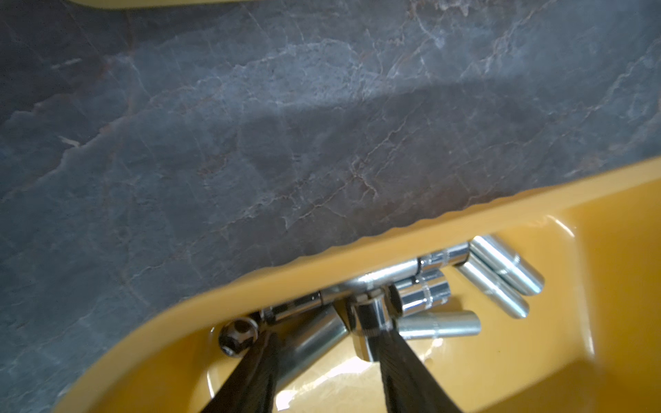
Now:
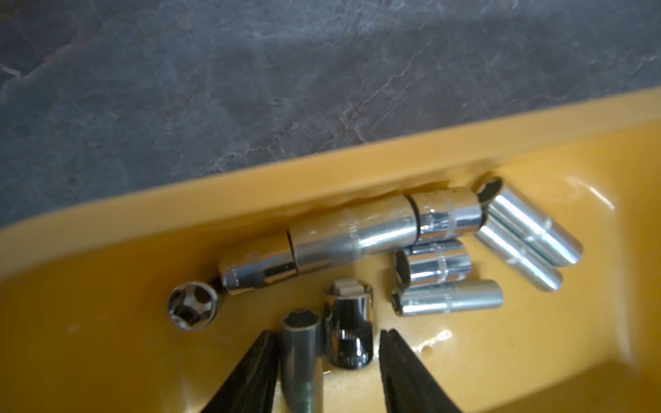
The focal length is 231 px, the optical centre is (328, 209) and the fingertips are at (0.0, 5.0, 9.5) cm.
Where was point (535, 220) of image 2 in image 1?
[507, 256]
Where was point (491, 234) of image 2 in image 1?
[472, 268]
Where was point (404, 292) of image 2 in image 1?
[399, 319]
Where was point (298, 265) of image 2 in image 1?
[323, 297]
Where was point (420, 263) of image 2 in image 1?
[409, 295]
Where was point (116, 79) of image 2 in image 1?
[161, 144]
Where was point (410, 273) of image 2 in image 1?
[402, 304]
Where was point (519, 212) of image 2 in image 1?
[494, 249]
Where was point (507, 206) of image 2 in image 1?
[484, 245]
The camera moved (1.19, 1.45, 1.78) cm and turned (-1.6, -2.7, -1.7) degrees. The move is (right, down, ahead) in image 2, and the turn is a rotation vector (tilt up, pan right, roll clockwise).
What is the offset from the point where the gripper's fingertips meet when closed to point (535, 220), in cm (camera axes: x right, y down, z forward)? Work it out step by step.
Match in image 1: (507, 256)
Lens distortion: small, but non-square pixels can throw off triangulation
Depth: about 9.5 cm
Right of the camera = (x - centre x) * depth / focal length = (535 - 328) * 9.5 / 231 = 8.5 cm
Down from the camera = (y - centre y) * depth / focal length = (220 - 209) * 9.5 / 231 = 0.5 cm
From the fingertips = (right, down, depth) - fingertips = (8.5, 0.5, 9.5) - (0.0, 5.0, 9.5) = (8.5, -4.5, 0.0) cm
Would closing now pinch that exact spot? no
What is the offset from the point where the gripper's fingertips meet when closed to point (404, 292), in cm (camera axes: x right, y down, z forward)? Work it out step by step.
Match in image 1: (399, 319)
Lens distortion: small, but non-square pixels can throw off triangulation
Depth: about 9.3 cm
Right of the camera: about 3.1 cm
Down from the camera: about 3.1 cm
From the fingertips = (right, down, depth) - fingertips = (3.1, 3.1, 9.3) - (0.0, 5.0, 9.5) = (3.1, -1.9, -0.2) cm
Would closing now pinch that exact spot? maybe
